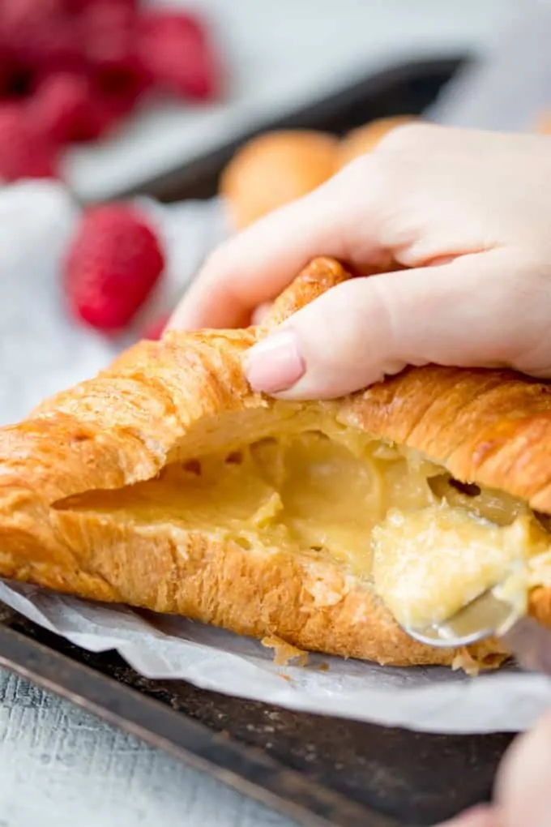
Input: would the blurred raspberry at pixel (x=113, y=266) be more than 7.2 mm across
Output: Yes
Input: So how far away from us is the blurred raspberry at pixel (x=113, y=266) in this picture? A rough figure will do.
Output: About 353 mm
